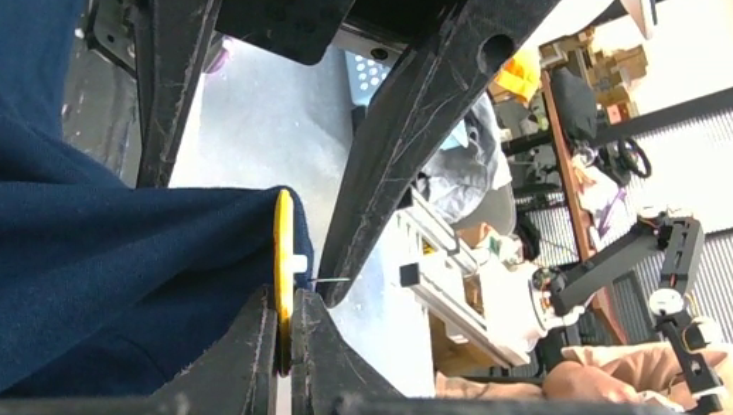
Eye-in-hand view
farthest of the spot at pixel (521, 218) and the spot at pixel (224, 157) ... The spot at pixel (521, 218)
the spot at pixel (375, 125) depth estimate ... 0.6 ft
estimated depth of the spot at pixel (262, 64) ... 2.1 ft
lens-to-spot at pixel (437, 176) distance ... 4.6 ft
distance from camera to the spot at pixel (541, 191) ... 12.4 ft
the spot at pixel (553, 122) distance to camera ... 9.6 ft
